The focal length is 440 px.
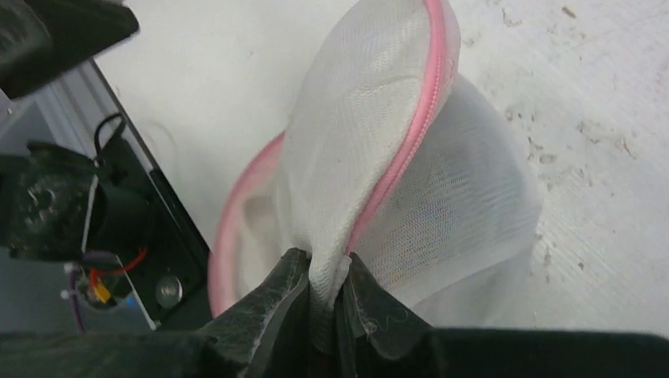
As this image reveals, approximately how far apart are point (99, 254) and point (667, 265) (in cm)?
45.5

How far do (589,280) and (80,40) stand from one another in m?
0.328

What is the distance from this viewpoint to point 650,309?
27.0cm

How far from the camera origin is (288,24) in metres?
0.424

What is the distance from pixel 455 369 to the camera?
3.2 centimetres

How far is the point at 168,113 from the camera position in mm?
462

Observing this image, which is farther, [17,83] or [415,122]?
[17,83]

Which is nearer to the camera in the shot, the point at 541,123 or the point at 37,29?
the point at 37,29

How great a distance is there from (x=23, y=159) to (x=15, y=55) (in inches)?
9.27

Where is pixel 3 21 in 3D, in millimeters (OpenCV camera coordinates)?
(-93, -47, 121)

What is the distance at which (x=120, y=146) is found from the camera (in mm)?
470

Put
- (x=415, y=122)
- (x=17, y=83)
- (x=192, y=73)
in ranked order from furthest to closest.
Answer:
(x=192, y=73) → (x=17, y=83) → (x=415, y=122)

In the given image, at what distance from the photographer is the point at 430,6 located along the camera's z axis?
12.1cm

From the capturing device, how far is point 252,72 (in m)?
0.429

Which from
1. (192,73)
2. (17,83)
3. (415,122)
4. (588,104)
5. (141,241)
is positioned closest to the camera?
(415,122)

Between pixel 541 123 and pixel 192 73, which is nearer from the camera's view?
pixel 541 123

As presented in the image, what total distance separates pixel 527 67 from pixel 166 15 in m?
0.385

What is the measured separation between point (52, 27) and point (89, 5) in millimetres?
20

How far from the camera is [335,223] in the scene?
0.105 m

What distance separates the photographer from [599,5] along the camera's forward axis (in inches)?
12.57

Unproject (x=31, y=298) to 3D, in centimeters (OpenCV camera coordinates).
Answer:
(-34.3, 12.3, 48.1)

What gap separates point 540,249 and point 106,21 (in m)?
0.294

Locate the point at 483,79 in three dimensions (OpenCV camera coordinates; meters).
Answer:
(0.115, -0.084, 0.340)
